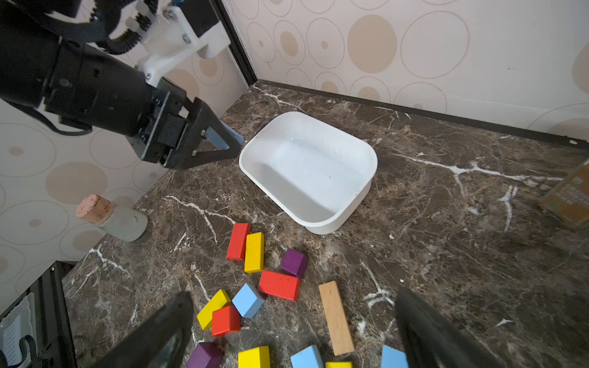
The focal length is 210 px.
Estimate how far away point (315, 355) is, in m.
0.24
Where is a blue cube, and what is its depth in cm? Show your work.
Location: (248, 302)
Edge pixels: (237, 293), (258, 310)
Size in pixels = √((258 − 237)² + (310 − 293)²) = 27 px
Physical size ≈ 3.8 cm
Distance = focal length × physical size / size in pixels = 210 × 3.8 / 27 = 29.6 cm
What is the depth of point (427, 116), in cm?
40.4
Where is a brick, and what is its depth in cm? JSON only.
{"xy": [281, 285], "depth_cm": 30.7}
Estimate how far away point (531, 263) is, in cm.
24.5
